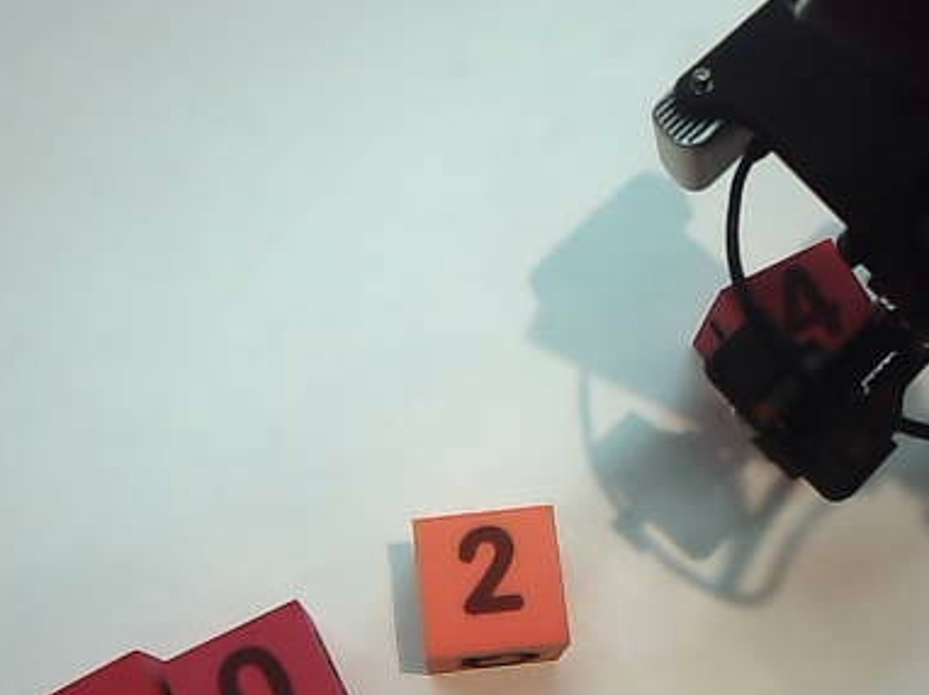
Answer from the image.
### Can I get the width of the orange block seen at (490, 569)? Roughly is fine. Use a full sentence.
The true width of the orange block seen at (490, 569) is 5 cm.

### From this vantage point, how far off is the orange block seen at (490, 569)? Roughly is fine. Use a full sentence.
The distance from the camera to the orange block seen at (490, 569) is 39 cm.

